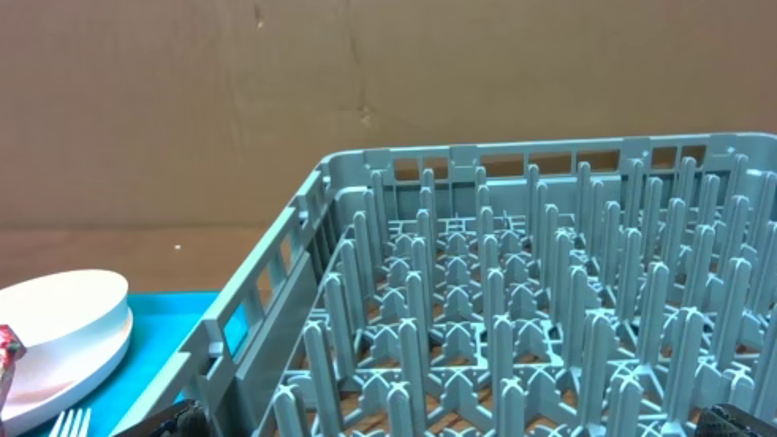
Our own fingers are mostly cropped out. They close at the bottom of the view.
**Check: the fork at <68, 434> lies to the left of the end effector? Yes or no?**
Yes

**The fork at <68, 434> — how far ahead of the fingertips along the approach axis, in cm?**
17.4 cm

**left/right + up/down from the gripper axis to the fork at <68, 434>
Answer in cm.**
Left 24.9 cm; down 17.9 cm

